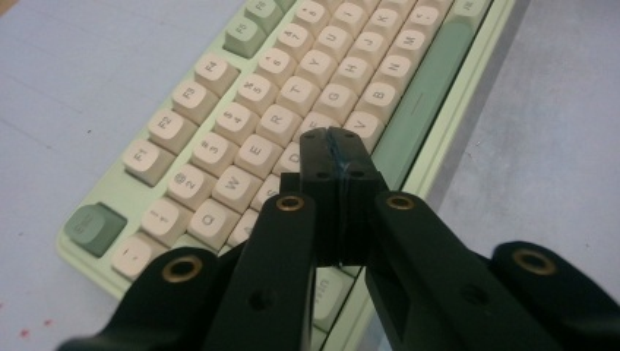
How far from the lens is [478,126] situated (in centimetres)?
17.0

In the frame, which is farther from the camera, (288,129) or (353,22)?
(353,22)

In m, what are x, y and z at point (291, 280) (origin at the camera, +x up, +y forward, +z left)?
(-0.018, 0.056, 0.003)

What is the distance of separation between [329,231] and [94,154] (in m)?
0.184

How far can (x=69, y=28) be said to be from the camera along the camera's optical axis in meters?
0.256

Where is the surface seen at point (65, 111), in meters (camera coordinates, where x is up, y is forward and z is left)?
(0.045, 0.219, 0.171)

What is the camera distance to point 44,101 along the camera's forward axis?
0.742ft

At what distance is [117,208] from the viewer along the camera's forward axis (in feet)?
0.486

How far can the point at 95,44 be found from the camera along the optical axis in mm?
244

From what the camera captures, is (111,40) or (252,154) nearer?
(252,154)

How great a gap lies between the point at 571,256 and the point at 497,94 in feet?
0.296

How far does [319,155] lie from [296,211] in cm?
2.9

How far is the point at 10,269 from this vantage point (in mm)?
176

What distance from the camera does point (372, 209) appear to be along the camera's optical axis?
0.081 metres

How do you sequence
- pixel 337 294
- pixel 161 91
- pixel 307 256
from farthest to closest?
pixel 161 91 → pixel 337 294 → pixel 307 256

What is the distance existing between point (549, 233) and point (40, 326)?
252 millimetres

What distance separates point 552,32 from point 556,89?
0.139 ft

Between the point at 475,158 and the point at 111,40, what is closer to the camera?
the point at 475,158

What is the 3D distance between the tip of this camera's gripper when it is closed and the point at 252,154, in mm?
51

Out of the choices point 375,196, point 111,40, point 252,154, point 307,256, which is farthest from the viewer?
point 111,40

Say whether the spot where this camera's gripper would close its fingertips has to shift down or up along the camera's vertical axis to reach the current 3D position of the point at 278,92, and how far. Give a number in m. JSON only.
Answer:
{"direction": "up", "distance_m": 0.038}

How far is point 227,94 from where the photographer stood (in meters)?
0.166

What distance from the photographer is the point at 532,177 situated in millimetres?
155

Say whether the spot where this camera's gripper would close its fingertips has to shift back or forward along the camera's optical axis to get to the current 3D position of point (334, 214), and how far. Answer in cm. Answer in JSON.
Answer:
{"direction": "back", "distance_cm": 1.9}

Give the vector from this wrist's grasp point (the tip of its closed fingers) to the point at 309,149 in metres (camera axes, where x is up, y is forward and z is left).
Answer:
(0.004, -0.005, 0.005)

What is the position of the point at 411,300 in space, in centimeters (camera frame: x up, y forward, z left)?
(-2.4, 6.1, -2.0)
